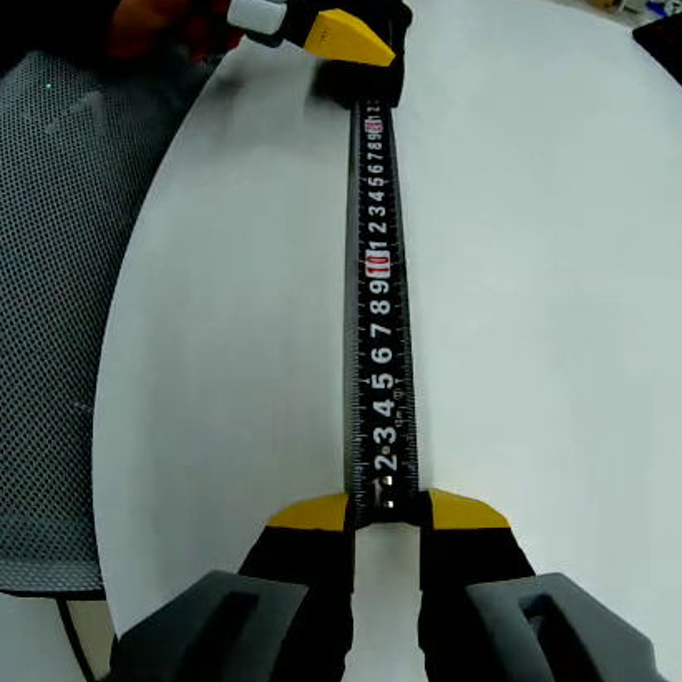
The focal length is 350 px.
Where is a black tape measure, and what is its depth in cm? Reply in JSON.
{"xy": [382, 428], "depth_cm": 11.3}
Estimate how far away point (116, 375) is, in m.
0.14
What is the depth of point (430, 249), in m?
0.16
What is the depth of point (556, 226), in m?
0.17
